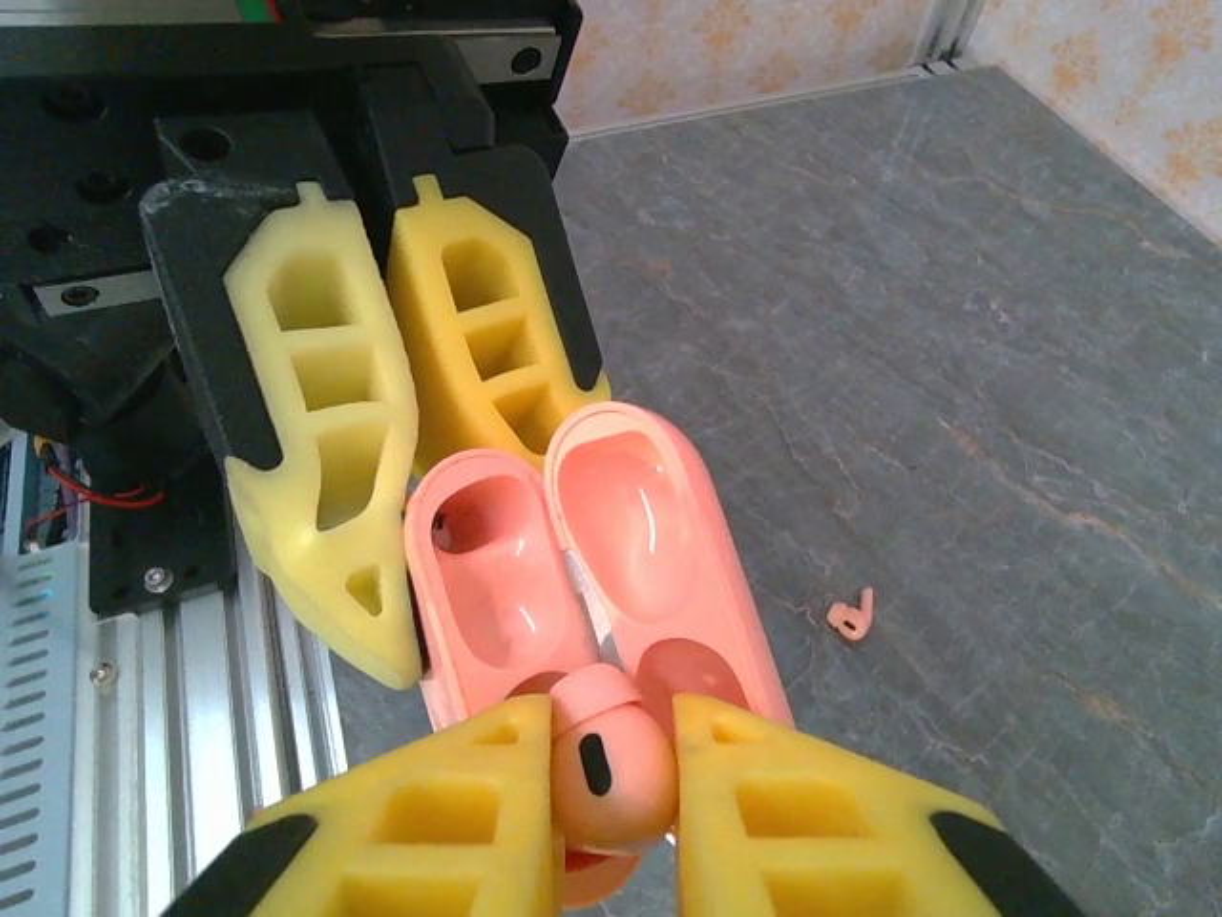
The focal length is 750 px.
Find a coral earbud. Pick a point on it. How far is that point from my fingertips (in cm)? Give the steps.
Where the fingertips would meet: at (621, 733), depth ≈ 9.3 cm
Coral earbud: at (613, 755), depth ≈ 8.1 cm
Forward = object depth − fingertip depth = 8.1 − 9.3 = -1.2 cm
Right of the fingertips ≈ -0.1 cm
Down from the fingertips ≈ -0.2 cm
Total distance = √(forward² + right² + down²) = √((-1.2)² + (-0.1)² + (-0.2)²) = 1.2 cm
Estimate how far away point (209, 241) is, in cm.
9.4
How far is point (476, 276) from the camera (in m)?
0.116
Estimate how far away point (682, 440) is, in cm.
10.1
